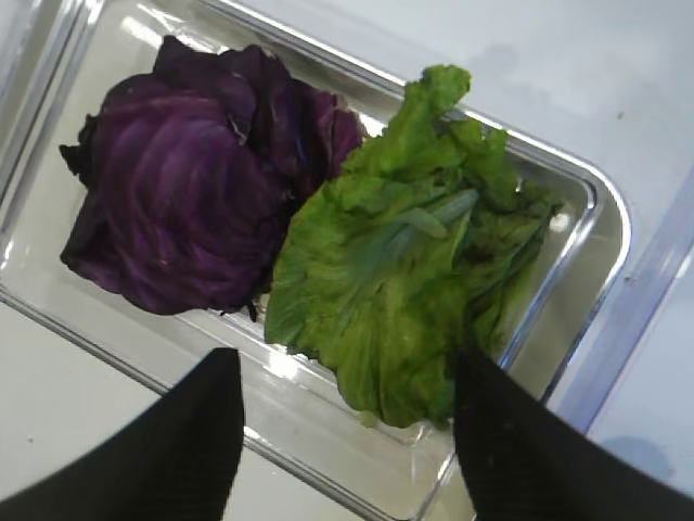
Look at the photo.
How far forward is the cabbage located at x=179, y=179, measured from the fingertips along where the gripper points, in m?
Approx. 0.091 m

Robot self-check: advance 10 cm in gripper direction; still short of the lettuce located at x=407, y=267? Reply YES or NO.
NO

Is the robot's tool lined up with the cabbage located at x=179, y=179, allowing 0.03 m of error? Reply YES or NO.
NO

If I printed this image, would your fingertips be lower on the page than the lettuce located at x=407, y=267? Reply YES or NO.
YES

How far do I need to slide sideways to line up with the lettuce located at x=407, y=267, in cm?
Right by 2.1 cm

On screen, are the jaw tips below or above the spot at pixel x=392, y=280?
Below

